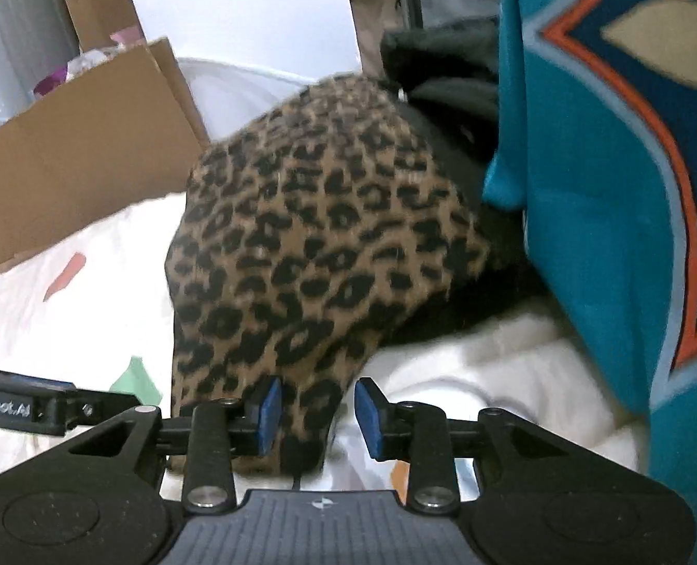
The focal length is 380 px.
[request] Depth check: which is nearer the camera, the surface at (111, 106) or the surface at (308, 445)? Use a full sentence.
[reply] Measured from the camera, the closer of the surface at (111, 106) and the surface at (308, 445) is the surface at (308, 445).
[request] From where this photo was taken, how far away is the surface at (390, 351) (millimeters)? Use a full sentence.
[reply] The range from the camera to the surface at (390, 351) is 214 mm.
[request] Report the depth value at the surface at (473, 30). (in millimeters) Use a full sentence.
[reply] The camera is separated from the surface at (473, 30) by 351 mm.
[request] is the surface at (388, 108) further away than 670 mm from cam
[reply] No.
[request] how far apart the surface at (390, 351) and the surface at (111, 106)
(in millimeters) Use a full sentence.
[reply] Taking depth into account, the surface at (390, 351) and the surface at (111, 106) are 406 mm apart.
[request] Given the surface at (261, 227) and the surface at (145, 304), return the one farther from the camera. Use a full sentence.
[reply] In this photo, of the surface at (261, 227) and the surface at (145, 304), the more distant one is the surface at (145, 304).
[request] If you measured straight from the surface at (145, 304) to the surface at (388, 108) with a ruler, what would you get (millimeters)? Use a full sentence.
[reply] The surface at (388, 108) lies at a distance from the surface at (145, 304) of about 277 mm.
